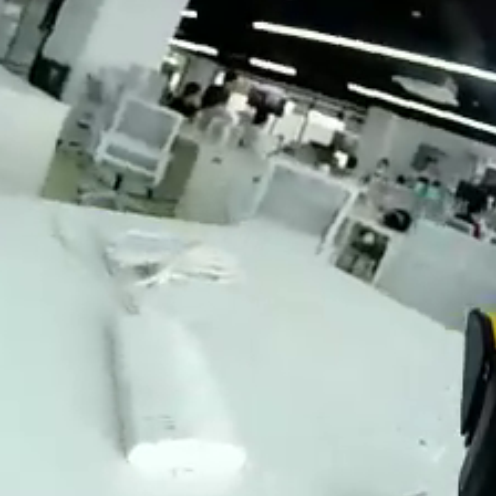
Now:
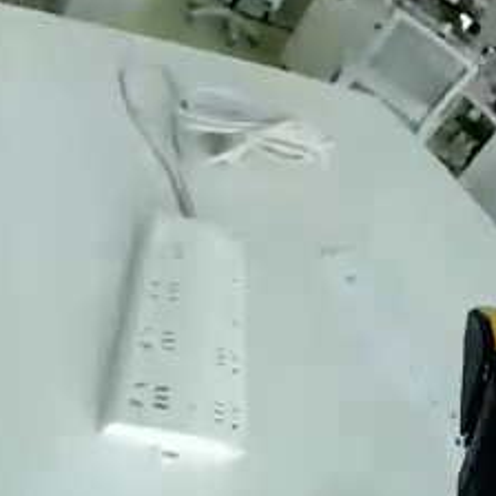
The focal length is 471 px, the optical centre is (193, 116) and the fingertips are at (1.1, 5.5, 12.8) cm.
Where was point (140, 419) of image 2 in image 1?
[157, 438]
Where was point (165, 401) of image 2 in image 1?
[173, 424]
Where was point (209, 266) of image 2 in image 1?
[176, 342]
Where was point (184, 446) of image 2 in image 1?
[198, 459]
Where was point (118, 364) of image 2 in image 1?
[123, 411]
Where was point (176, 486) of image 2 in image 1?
[192, 495]
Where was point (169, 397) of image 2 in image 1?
[175, 422]
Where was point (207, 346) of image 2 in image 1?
[195, 392]
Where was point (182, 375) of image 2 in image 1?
[181, 408]
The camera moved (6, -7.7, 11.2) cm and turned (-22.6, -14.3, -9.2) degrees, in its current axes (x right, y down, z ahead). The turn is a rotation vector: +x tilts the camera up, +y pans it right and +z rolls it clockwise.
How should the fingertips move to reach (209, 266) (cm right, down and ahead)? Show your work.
In image 1: (176, 342)
Lens distortion: too large to triangulate
Estimated depth ≈ 37.2 cm
Right of the camera ≈ 1.3 cm
Down from the camera ≈ 12.3 cm
Offset = (right, down, depth) − fingertips = (1.3, 12.3, 37.2) − (1.1, 5.5, 12.8) = (0.2, 6.8, 24.4) cm
Between the fingers? no
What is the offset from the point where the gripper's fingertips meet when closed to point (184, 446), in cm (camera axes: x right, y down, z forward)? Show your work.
In image 1: (198, 459)
Lens distortion: noticeable, but triangulation still works here
With the camera's turn undone = (198, 459) rotated by (22.6, 14.3, 9.2) degrees = (274, 238)
Disparity in y = 238 − 446 = -208 px
Pixels from centre = 238 − 116 = 122 px
Depth = (focal length × move down − pixels from centre × move ahead) ÷ disparity = (471 × (-7.7) − 122 × 11.2) ÷ (-208) = (-3626.7 − 1366.4) ÷ (-208) = -4993.1 ÷ (-208) = 24.0 cm
Right of the camera ≈ -0.5 cm
Down from the camera ≈ 20.5 cm
Offset = (right, down, depth) − fingertips = (-0.5, 20.5, 24.0) − (1.1, 5.5, 12.8) = (-1.6, 15.0, 11.2) cm
Between the fingers? no
